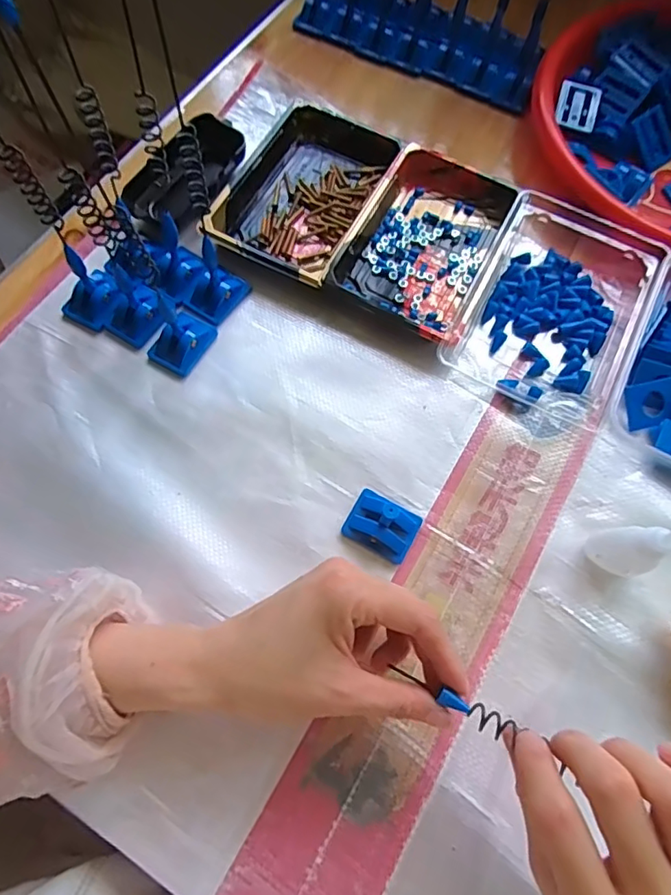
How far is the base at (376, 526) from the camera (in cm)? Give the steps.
Opposite edges: (350, 510), (411, 544)
Actual size: about 4.5 cm
Size in the image = sqrt((411 - 350)^2 + (544 - 510)^2) = 70 px
Focal length: about 530 px
Depth = focal length * actual size / size in the image = 530 * 4.5 / 70 = 34.1 cm
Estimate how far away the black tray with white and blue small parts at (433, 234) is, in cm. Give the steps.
Opposite edges: (460, 165), (384, 310)
Actual size: about 12.9 cm
Size in the image = sqrt((460 - 384)^2 + (310 - 165)^2) = 164 px
Depth = focal length * actual size / size in the image = 530 * 12.9 / 164 = 41.7 cm
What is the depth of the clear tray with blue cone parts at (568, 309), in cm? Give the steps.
Opposite edges: (613, 224), (519, 407)
Actual size: about 15.3 cm
Size in the image = sqrt((613 - 519)^2 + (407 - 224)^2) = 206 px
Depth = focal length * actual size / size in the image = 530 * 15.3 / 206 = 39.4 cm
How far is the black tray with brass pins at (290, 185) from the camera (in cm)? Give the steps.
Opposite edges: (348, 120), (255, 262)
Actual size: about 13.7 cm
Size in the image = sqrt((348 - 255)^2 + (262 - 120)^2) = 170 px
Depth = focal length * actual size / size in the image = 530 * 13.7 / 170 = 42.7 cm
